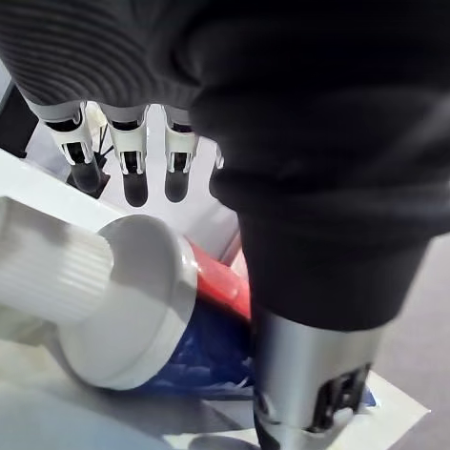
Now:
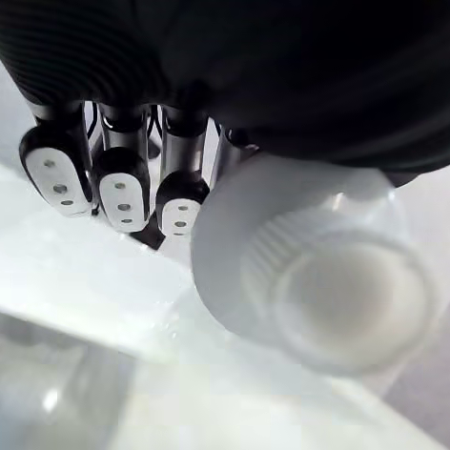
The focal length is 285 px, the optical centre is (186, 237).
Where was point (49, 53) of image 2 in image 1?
on the gripper
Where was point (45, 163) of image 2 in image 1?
moved
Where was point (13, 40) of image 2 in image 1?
on the gripper
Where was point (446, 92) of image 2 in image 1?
on the gripper
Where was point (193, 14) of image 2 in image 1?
on the gripper
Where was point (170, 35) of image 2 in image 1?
on the gripper
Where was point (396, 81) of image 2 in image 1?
on the gripper
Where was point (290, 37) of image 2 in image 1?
on the gripper
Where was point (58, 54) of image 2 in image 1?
on the gripper
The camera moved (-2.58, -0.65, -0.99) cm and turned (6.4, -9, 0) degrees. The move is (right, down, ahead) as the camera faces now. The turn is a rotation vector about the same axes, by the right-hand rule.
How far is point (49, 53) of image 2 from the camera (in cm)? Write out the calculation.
Same point in image 1: it moves with the camera, so can't triangulate
Depth ≈ 6.3 cm
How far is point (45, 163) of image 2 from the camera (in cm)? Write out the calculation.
Same point in image 1: it moved, so can't triangulate
Depth ≈ 9.6 cm
